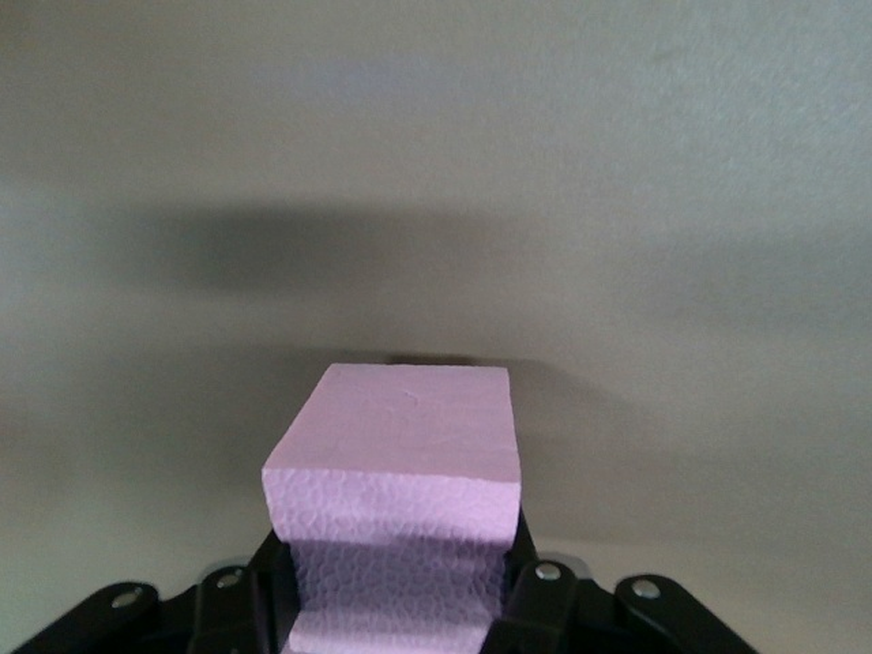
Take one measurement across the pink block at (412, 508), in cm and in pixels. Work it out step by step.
Real span ~ 5.6 cm
Opposite edges: (269, 508), (518, 508)
Span in the image = 518 - 269 = 249 px
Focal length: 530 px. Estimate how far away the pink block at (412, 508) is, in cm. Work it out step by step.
Depth = focal length * real span / span in the image = 530 * 5.6 / 249 = 11.9 cm
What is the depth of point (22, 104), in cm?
20.0
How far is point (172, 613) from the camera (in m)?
0.108
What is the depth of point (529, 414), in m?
0.201
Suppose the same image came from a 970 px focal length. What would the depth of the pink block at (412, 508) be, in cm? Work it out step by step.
Depth = focal length * real span / span in the image = 970 * 5.6 / 249 = 21.8 cm
